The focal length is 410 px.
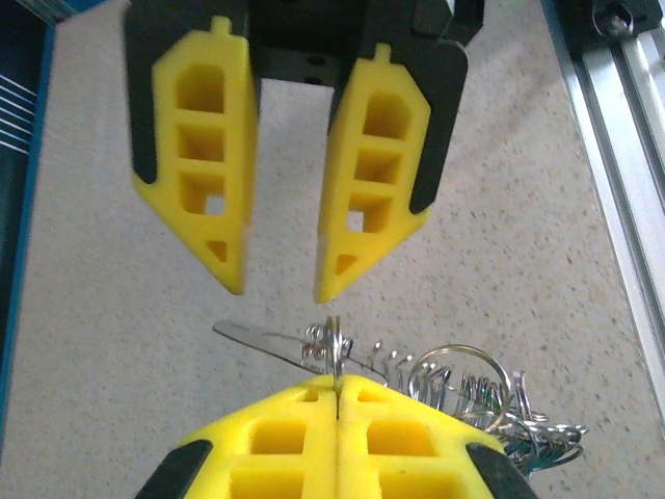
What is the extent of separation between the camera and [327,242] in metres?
0.102

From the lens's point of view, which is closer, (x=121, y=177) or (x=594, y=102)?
(x=594, y=102)

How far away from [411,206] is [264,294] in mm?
338

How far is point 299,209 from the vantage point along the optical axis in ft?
1.412

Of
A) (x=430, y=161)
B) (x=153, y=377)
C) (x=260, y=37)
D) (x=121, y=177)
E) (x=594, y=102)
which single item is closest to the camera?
(x=430, y=161)

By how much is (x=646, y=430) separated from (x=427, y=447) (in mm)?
316

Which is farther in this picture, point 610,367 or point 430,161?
point 610,367

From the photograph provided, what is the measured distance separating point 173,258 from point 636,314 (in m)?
0.456

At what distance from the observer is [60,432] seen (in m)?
0.481

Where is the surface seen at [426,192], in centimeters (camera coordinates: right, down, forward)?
(2.4, -1.4, 10.2)

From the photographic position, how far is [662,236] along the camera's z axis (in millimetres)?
306

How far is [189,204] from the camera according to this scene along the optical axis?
3.97 inches

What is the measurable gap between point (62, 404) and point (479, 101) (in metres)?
0.586

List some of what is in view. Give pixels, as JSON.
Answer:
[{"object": "keyring", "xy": [467, 347]}, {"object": "small silvery ring", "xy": [335, 348]}]

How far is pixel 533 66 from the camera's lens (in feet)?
1.223

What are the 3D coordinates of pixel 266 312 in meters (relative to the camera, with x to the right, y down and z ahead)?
(-0.068, 0.065, 0.417)

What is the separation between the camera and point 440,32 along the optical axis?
90 millimetres

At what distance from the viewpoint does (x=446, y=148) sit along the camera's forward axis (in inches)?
3.88
